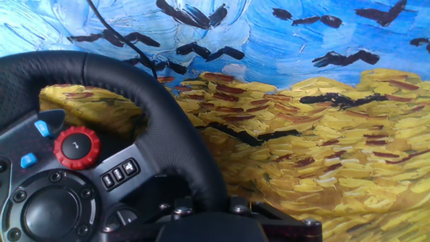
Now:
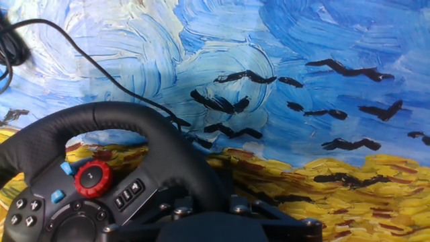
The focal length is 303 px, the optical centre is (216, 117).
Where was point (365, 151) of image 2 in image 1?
[362, 66]
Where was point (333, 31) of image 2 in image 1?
out of view
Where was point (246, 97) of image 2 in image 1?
[223, 6]
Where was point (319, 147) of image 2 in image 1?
[309, 64]
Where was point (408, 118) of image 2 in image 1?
[411, 22]
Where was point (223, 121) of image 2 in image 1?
[197, 39]
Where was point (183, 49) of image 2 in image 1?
out of view
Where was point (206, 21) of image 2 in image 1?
out of view
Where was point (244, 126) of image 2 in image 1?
[222, 45]
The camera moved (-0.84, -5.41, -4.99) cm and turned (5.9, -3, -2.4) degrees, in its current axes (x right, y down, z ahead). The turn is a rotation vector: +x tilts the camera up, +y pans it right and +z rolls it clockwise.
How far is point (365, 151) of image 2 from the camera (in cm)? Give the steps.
Match in image 1: (362, 66)
Lens distortion: small
With the camera's turn undone = (362, 66) rotated by (-5.9, 3, 2.4) degrees = (382, 103)
Parallax in y = 103 - 151 = -48 px
Pixels from centre = 103 - 117 = -14 px
Depth = (focal length × move down - pixels from centre × move ahead) / parallax = (303 × (-5.41) - (-14) × (-4.99)) / (-48) = (-1639.23 - 69.86) / (-48) = -1709.09 / (-48) = 35.6 cm
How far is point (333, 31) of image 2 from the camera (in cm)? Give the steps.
Match in image 1: out of view, so can't triangulate
Depth by eye ≈ 31.4 cm
